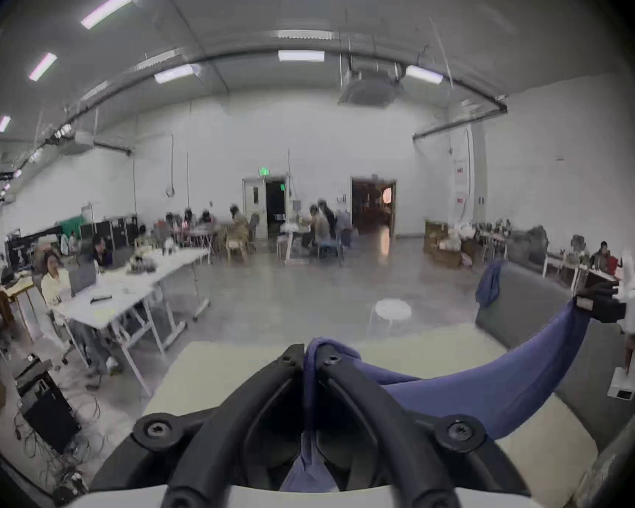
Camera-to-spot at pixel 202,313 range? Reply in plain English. It's 2.29 metres away.
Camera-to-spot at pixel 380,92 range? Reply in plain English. It's 2.84 metres away.
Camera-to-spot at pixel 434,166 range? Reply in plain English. It's 6.67 metres away.
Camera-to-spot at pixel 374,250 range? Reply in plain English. It's 5.57 metres away.
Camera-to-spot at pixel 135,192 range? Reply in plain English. It's 5.68 metres away.
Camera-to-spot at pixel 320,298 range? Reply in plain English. It's 2.85 metres away.
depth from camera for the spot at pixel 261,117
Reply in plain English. I'd say 5.72 metres.
